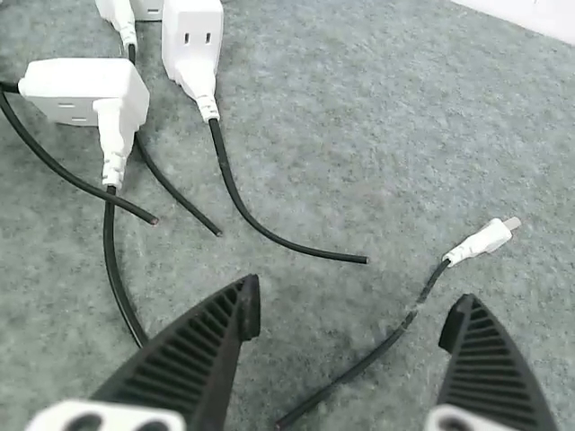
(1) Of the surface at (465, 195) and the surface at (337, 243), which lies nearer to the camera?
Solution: The surface at (337, 243) is closer to the camera.
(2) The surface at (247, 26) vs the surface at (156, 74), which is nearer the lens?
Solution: the surface at (156, 74)
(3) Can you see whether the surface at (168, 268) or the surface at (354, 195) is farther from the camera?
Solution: the surface at (354, 195)
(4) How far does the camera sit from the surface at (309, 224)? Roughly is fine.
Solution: Maybe 21 cm.
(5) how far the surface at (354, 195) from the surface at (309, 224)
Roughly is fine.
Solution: Straight line: 3 cm.
